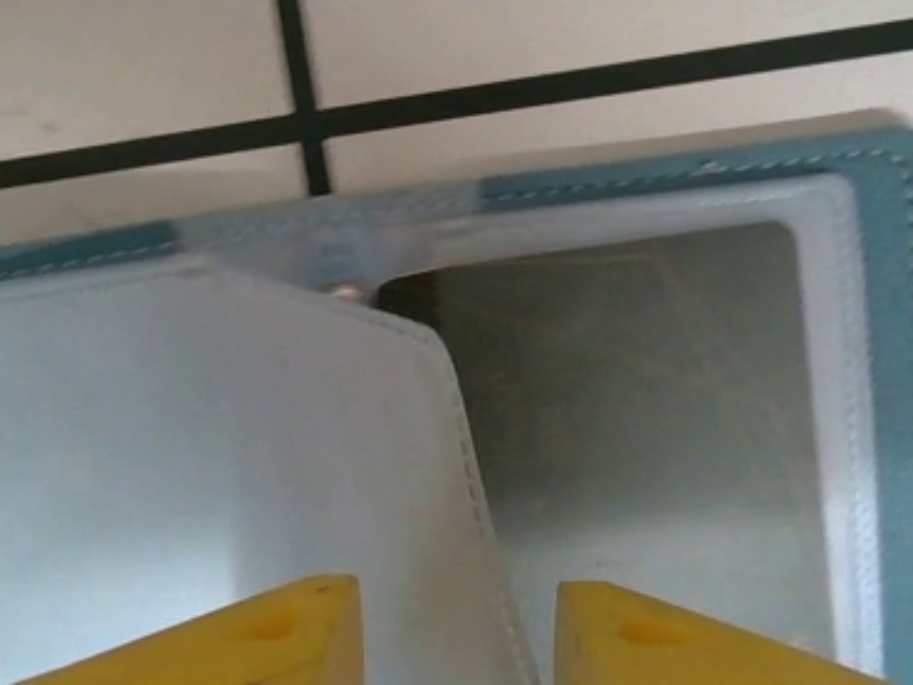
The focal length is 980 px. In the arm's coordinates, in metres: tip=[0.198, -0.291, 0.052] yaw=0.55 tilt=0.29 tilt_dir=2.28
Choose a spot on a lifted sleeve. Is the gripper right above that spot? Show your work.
Lifted sleeve: at (399, 488)
Going straight down, the gripper lands at: (469, 484)
Error right in the image ≈ -0.009 m
Error up in the image ≈ 0.000 m
Image right, in the arm's axes = (cos(yaw), sin(yaw)) = (cos(0.55), sin(0.55)) = (0.853, 0.523)
Image up, in the arm's axes = (-sin(yaw), cos(yaw)) = (-0.523, 0.853)
Move = error right × image right + error up × image up = -0.009 × (0.853, 0.523) + 0.000 × (-0.523, 0.853) = (-0.008, -0.005) m
New position = tip + move = (0.198, -0.291) + (-0.008, -0.005) = (0.190, -0.296) m
Distance to move = √((-0.008)² + (-0.005)²) = 0.009 m
Lined up (within 0.02 m)? 0.009 < 0.02, so yes
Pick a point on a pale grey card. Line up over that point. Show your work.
Pale grey card: at (644, 414)
Going straight down, the gripper lands at: (469, 484)
Error right in the image ≈ 0.022 m
Error up in the image ≈ 0.010 m
Image right, in the arm's axes = (cos(yaw), sin(yaw)) = (cos(0.55), sin(0.55)) = (0.853, 0.523)
Image up, in the arm's axes = (-sin(yaw), cos(yaw)) = (-0.523, 0.853)
Move = error right × image right + error up × image up = 0.022 × (0.853, 0.523) + 0.010 × (-0.523, 0.853) = (0.014, 0.020) m
New position = tip + move = (0.198, -0.291) + (0.014, 0.020) = (0.212, -0.271) m
Distance to move = √(0.014² + 0.020²) = 0.024 m
Lined up before the move (within 0.02 m)? 0.024 ≥ 0.02, so no
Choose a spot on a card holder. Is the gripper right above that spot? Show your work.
Card holder: at (909, 414)
Going straight down, the gripper lands at: (469, 484)
Error right in the image ≈ 0.057 m
Error up in the image ≈ 0.010 m
Image right, in the arm's axes = (cos(yaw), sin(yaw)) = (cos(0.55), sin(0.55)) = (0.853, 0.523)
Image up, in the arm's axes = (-sin(yaw), cos(yaw)) = (-0.523, 0.853)
Move = error right × image right + error up × image up = 0.057 × (0.853, 0.523) + 0.010 × (-0.523, 0.853) = (0.043, 0.038) m
New position = tip + move = (0.198, -0.291) + (0.043, 0.038) = (0.241, -0.253) m
Distance to move = √(0.043² + 0.038²) = 0.057 m
Lined up (within 0.02 m)? 0.057 ≥ 0.02, so no
